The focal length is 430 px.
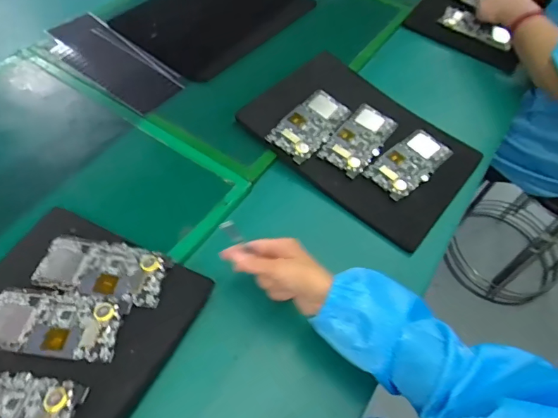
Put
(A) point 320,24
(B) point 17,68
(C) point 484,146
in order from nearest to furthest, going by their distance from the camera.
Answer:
(B) point 17,68, (A) point 320,24, (C) point 484,146

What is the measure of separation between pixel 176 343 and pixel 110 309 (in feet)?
0.280

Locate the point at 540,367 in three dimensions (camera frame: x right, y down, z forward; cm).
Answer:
(23.0, 14.0, 37.4)

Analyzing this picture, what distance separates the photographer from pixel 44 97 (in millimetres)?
697

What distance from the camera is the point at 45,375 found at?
0.429m

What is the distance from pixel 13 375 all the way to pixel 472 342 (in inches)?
61.96

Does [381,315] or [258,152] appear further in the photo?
[258,152]

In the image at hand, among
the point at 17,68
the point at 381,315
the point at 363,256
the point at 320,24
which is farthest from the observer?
the point at 320,24

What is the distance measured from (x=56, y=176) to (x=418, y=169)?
55.7 centimetres

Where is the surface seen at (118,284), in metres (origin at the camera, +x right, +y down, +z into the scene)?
(-0.190, 0.090, 0.505)

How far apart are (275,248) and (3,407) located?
1.015 ft

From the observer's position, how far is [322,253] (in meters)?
0.691

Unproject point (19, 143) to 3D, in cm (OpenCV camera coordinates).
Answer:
(-40.1, -10.1, 65.7)

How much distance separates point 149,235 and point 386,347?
34.4 centimetres

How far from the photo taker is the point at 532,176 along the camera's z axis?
1012 mm

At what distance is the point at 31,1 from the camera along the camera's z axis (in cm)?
151.1

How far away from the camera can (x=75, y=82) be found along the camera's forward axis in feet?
2.342

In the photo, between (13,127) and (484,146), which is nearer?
(13,127)

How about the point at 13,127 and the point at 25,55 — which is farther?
the point at 25,55

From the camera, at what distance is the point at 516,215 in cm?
154.2

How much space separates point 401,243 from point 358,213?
2.92 inches

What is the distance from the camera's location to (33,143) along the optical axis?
2.167ft

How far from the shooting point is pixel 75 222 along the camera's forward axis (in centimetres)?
55.8
